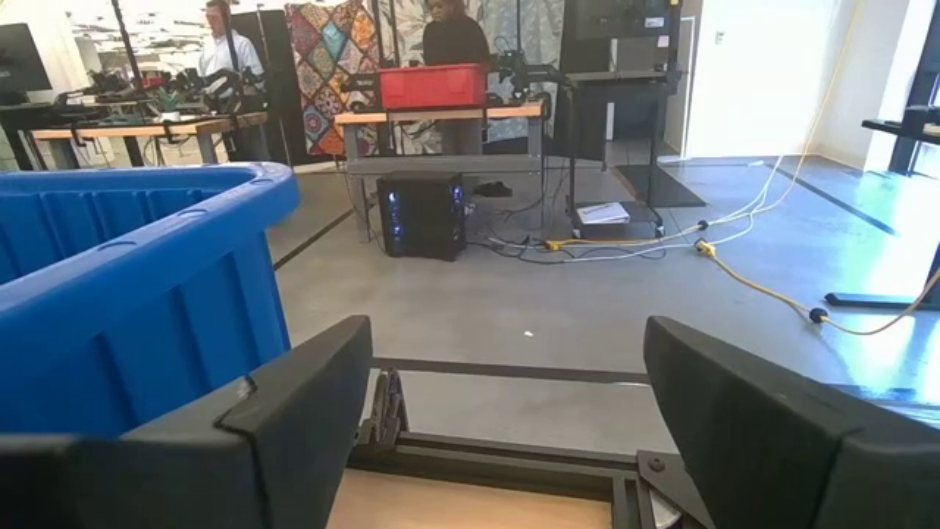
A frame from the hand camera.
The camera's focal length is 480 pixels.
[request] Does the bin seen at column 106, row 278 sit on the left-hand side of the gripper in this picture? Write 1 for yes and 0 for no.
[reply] 1
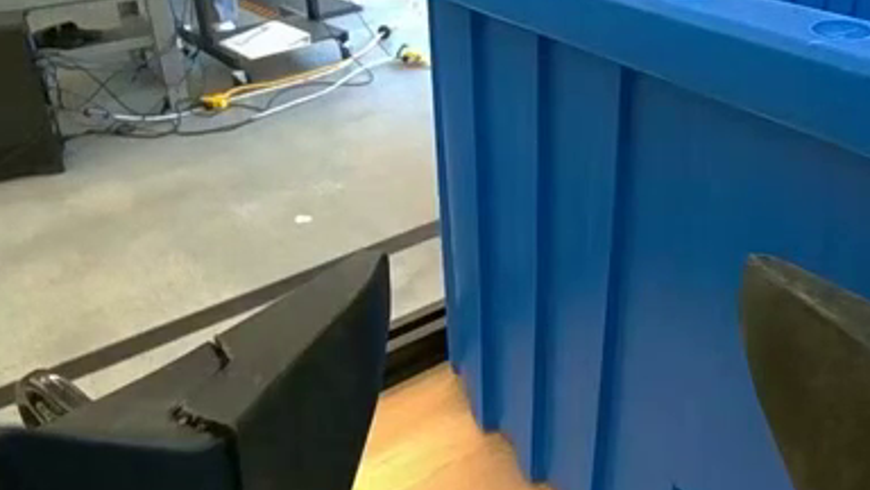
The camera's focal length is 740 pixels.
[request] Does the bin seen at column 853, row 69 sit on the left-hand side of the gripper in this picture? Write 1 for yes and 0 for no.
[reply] 0
